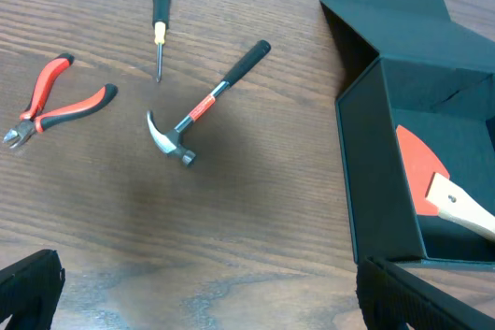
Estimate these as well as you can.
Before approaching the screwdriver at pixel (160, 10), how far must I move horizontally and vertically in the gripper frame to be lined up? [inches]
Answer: Left: 2 in and up: 3 in.
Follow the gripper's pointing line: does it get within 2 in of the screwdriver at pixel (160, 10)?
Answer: No.
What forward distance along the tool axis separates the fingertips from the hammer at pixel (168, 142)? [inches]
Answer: 8 in.
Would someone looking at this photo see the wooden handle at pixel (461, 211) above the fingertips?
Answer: Yes.
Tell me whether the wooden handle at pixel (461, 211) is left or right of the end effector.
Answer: Right.
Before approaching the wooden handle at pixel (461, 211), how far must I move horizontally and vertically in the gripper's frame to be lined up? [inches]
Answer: Right: 10 in and down: 4 in.
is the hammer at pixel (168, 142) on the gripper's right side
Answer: No.
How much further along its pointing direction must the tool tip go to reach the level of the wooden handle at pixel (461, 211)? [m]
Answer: 0.18 m.
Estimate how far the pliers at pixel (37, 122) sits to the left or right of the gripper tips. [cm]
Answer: Left: 16 cm.
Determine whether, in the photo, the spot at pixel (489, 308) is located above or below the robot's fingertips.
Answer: Below.
